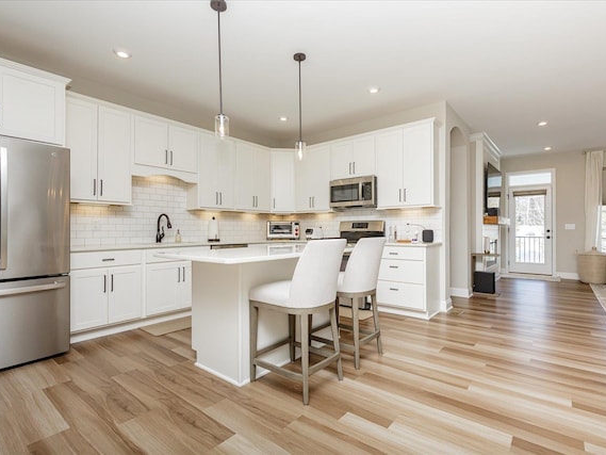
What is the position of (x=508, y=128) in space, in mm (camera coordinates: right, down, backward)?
(3475, -1677, -5284)

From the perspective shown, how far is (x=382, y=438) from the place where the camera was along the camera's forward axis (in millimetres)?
1614

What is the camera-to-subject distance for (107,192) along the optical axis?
11.2 feet

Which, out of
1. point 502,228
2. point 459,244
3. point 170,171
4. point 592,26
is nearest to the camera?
point 592,26

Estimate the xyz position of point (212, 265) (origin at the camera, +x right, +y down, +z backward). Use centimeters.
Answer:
(-68, 29, -234)

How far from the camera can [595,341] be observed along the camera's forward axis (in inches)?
118

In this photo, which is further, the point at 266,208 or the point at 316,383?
the point at 266,208

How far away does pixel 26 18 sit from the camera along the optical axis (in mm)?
2475

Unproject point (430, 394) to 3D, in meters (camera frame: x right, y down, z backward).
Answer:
(0.83, 1.09, -2.03)

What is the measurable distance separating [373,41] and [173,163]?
2.75 meters

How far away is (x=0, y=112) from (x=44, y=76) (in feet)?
1.62

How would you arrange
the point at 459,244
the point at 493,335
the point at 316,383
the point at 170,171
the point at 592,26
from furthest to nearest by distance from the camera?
the point at 459,244, the point at 170,171, the point at 493,335, the point at 592,26, the point at 316,383

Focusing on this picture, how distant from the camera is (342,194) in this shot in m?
4.72

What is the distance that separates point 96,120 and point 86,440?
3.03 meters

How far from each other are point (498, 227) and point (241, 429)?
22.8 feet

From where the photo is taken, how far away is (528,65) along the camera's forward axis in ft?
10.5

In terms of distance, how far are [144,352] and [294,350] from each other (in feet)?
4.47

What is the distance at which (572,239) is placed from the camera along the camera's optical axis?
22.7 feet

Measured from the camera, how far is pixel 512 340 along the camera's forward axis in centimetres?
304

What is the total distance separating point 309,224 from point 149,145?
2840 millimetres

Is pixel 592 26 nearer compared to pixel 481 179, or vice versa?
pixel 592 26

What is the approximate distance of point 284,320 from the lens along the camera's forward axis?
2480mm

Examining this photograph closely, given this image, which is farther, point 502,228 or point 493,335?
point 502,228
